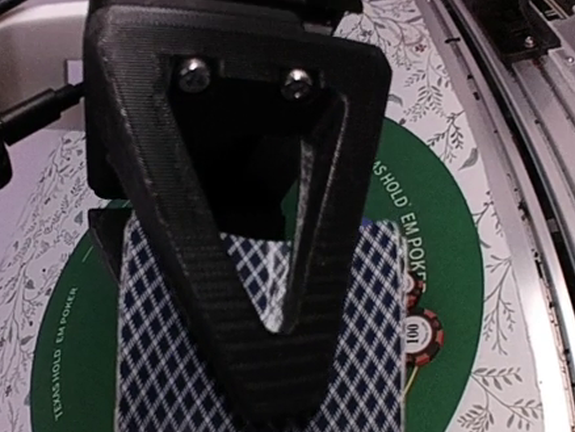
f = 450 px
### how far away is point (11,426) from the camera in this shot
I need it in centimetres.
40.0

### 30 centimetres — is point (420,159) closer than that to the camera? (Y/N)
N

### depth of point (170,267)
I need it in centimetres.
7.3

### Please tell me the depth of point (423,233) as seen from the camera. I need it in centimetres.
33.0

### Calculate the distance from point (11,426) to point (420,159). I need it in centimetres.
51.3

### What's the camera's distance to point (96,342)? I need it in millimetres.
415

